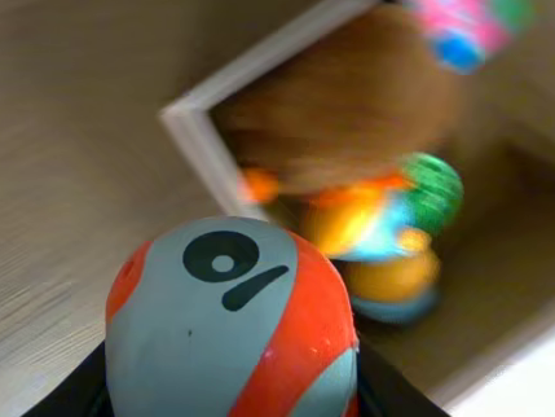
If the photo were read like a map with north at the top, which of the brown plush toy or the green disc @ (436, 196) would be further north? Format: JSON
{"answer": "the brown plush toy"}
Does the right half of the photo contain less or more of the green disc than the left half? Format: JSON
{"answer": "more"}
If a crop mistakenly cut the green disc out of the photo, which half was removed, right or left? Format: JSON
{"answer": "right"}
